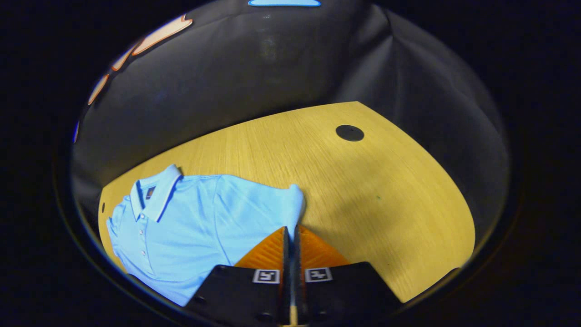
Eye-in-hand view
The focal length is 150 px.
1. Looking at this photo, is the point at column 217, row 195 or the point at column 317, row 217 farther from where the picture was taken?
the point at column 217, row 195
2. How far does the camera sit from the point at column 256, row 183 in cm? Round it.
18 cm
3. I need the actual distance from the point at column 346, row 252 to the point at column 348, row 104, not the on-screen one. Use cm. Round it.
37 cm
4. Which one is closer to the lens, the point at column 326, row 218 or the point at column 346, row 252, in this image?
the point at column 346, row 252
5. Depth reading at the point at column 289, row 146 in cm? Round it.
23 cm
6. the depth at the point at column 348, row 104 in cm? Round it.
33 cm
